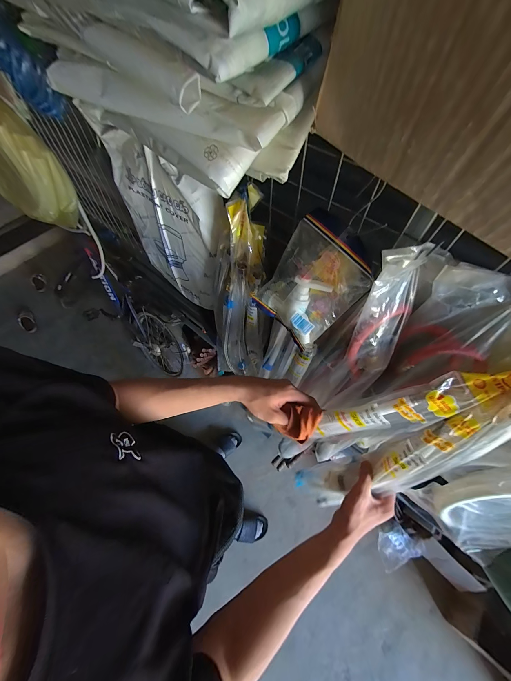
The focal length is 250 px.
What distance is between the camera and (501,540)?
14.37 inches

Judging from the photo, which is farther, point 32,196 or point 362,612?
point 362,612

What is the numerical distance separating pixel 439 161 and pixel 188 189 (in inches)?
15.57

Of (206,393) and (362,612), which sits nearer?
(206,393)

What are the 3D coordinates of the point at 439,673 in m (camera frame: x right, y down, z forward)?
(0.769, 1.396, 1.032)

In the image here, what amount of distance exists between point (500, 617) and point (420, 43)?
1942 mm

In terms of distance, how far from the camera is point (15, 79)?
445mm

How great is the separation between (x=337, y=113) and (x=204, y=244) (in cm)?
38.2

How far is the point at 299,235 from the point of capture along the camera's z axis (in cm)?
36.0

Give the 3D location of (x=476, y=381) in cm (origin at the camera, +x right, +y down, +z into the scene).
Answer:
(25.9, 4.9, 29.0)

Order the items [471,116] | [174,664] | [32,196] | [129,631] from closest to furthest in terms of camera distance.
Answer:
1. [471,116]
2. [129,631]
3. [174,664]
4. [32,196]

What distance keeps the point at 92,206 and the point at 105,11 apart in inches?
47.33

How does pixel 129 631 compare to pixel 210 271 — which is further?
pixel 210 271

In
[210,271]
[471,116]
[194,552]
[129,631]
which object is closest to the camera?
[471,116]

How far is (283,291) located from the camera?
381 mm

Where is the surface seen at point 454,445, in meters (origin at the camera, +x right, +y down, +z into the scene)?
(0.261, 0.139, 0.325)

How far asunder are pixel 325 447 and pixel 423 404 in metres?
0.383

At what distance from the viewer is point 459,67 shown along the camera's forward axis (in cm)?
11.9

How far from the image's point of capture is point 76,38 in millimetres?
274

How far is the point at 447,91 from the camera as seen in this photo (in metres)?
0.129

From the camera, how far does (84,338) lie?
2068mm

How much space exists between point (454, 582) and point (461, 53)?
5.592 ft

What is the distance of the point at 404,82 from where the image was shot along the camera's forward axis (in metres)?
0.143
